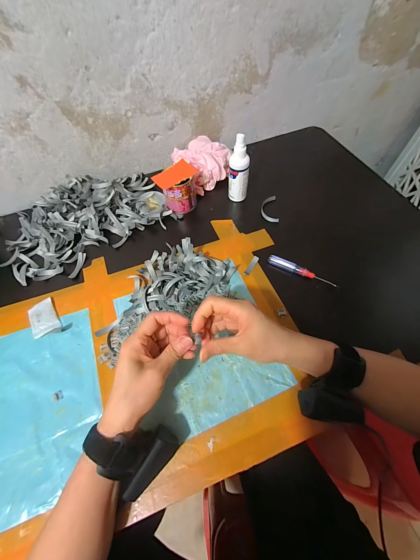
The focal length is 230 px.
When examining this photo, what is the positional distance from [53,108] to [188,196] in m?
0.278

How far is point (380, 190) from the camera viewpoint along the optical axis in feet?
1.705

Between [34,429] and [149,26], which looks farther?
[149,26]

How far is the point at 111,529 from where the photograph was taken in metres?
0.234

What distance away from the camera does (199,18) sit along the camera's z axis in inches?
14.96

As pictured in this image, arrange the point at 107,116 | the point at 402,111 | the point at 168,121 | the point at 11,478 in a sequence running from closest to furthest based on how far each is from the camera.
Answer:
1. the point at 11,478
2. the point at 107,116
3. the point at 168,121
4. the point at 402,111

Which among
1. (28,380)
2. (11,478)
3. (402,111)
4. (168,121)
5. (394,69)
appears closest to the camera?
(11,478)

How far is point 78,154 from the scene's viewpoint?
478mm

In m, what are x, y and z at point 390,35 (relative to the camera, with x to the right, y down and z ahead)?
(0.406, -0.550, 0.511)

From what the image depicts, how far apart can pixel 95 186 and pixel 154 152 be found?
15.8 cm

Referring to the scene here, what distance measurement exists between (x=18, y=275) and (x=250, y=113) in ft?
1.983

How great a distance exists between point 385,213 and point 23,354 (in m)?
0.748

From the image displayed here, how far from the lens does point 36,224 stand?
1.532 feet

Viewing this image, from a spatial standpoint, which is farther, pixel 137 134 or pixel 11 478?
pixel 137 134

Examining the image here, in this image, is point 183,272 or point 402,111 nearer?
point 183,272

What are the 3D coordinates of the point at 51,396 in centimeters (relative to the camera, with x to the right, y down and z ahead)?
(-22.4, 16.5, 32.2)

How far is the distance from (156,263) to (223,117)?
38.0 centimetres

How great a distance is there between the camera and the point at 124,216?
47.5cm

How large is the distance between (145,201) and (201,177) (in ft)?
0.436

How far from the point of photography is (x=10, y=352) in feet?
1.166

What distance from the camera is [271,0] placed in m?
0.391

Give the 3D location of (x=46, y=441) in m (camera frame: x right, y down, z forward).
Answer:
(-0.214, 0.212, 0.298)

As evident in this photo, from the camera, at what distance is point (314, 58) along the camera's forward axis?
490 mm
